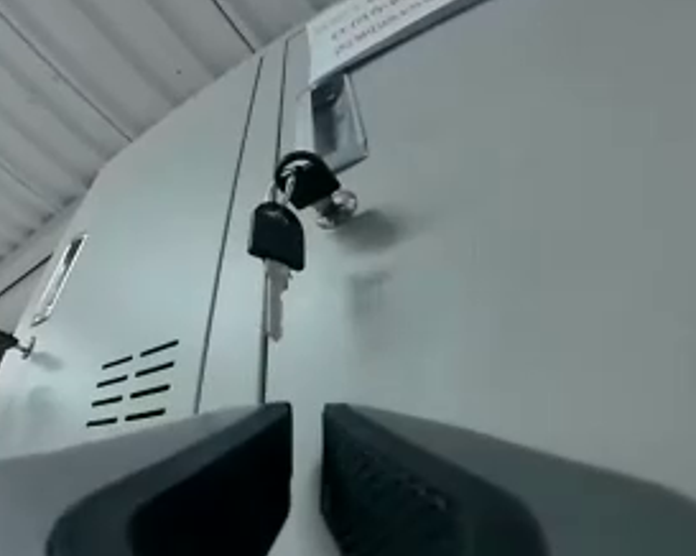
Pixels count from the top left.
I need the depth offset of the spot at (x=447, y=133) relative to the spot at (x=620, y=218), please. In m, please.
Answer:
by 0.05 meters
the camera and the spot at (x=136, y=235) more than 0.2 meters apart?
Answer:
yep
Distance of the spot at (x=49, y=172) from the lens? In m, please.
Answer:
I'd say 1.62 meters.
